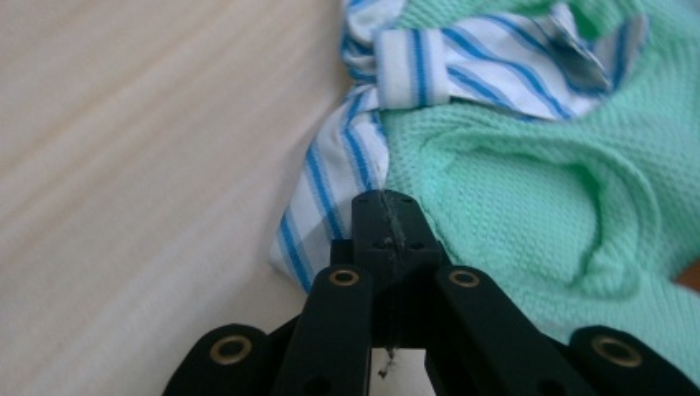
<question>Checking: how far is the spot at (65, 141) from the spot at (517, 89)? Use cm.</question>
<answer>15.0 cm</answer>
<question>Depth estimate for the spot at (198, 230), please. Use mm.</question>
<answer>111 mm</answer>
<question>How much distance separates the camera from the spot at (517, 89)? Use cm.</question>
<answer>11.9 cm</answer>
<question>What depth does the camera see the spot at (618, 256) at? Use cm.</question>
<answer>12.2 cm</answer>
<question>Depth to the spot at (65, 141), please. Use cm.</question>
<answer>11.6 cm</answer>
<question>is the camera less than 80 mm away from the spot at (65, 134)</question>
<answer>No</answer>
